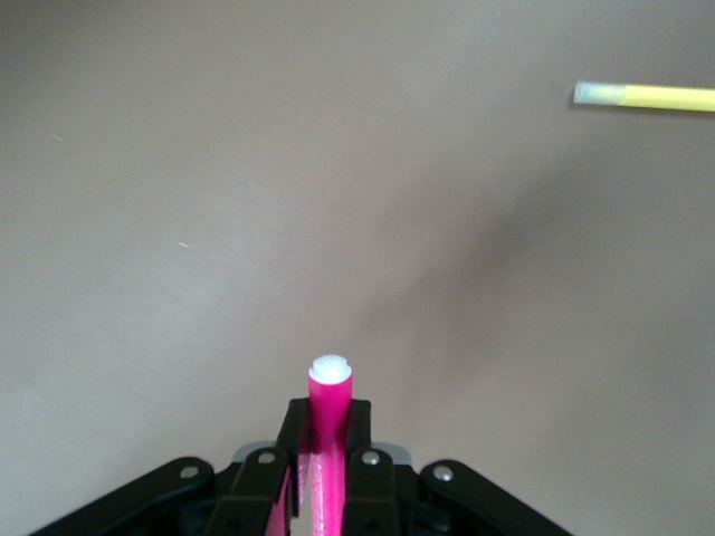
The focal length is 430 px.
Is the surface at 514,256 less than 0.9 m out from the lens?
yep

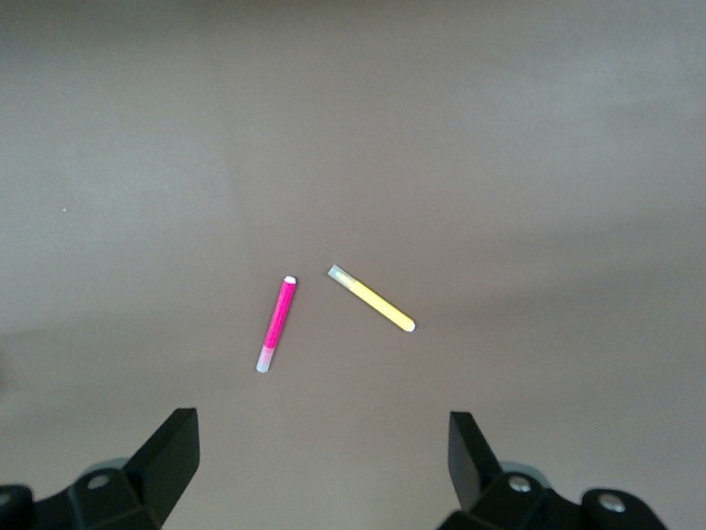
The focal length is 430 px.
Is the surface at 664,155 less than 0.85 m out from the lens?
yep

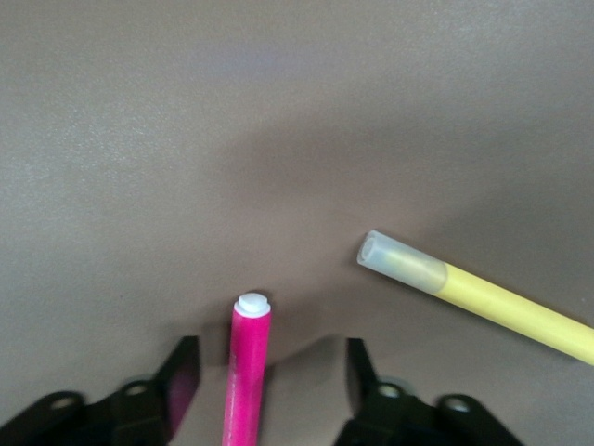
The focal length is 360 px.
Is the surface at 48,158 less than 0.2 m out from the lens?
yep

